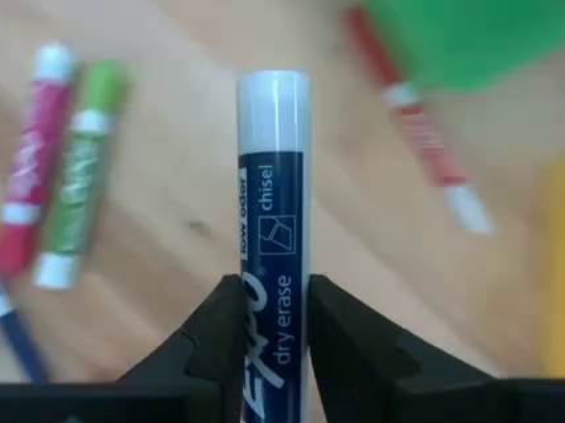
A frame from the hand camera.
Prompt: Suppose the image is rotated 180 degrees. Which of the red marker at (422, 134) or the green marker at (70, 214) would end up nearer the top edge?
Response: the green marker

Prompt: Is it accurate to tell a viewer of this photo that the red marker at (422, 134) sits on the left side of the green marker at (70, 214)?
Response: no

